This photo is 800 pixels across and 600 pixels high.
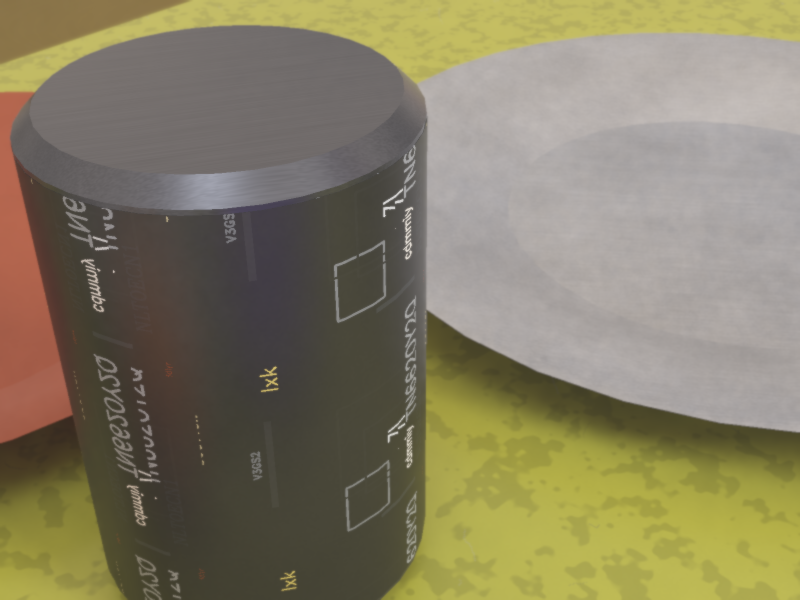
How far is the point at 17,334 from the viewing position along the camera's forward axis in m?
0.32

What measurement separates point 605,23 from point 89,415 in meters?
0.40

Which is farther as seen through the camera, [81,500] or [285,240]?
[81,500]

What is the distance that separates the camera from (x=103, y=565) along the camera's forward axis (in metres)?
0.25

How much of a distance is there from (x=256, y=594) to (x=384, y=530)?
2.9cm

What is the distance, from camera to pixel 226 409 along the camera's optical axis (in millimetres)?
189

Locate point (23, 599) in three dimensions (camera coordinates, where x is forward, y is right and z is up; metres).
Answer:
(0.239, -0.083, -0.066)

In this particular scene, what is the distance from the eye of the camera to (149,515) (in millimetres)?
208

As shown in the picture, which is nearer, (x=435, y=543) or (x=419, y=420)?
(x=419, y=420)

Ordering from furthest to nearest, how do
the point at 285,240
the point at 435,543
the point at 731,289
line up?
the point at 731,289
the point at 435,543
the point at 285,240

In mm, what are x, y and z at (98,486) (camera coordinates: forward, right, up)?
(217, -60, -37)

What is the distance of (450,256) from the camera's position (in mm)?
332

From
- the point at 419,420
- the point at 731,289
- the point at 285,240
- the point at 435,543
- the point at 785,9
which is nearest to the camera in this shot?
the point at 285,240

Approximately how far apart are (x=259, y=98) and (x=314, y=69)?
0.052 ft

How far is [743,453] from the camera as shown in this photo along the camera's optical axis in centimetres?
27.6

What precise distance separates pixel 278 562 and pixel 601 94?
28.4cm

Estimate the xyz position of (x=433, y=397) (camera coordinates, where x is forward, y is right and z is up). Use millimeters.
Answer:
(296, 9, -26)

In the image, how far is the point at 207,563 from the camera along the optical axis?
211 millimetres

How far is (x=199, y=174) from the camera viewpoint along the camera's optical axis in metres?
0.17

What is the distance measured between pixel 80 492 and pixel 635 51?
0.990ft

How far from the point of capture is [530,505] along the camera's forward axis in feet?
0.86

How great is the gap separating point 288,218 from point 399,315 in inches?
1.45
